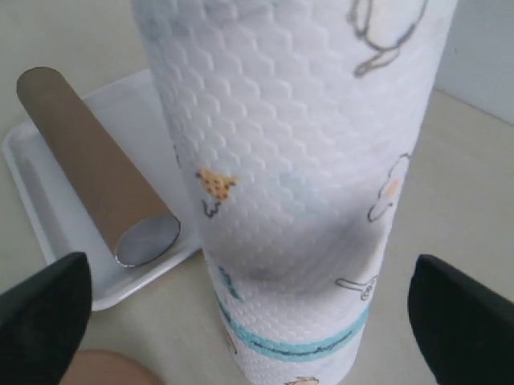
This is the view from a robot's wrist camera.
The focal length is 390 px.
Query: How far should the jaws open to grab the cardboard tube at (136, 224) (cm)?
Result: 4.8 cm.
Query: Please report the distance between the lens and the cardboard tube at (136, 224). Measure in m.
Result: 0.274 m.
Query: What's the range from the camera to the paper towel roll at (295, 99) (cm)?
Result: 8.7 cm.
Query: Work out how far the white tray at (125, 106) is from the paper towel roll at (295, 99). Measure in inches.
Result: 15.9 in.
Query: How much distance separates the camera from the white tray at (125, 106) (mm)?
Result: 453 mm.
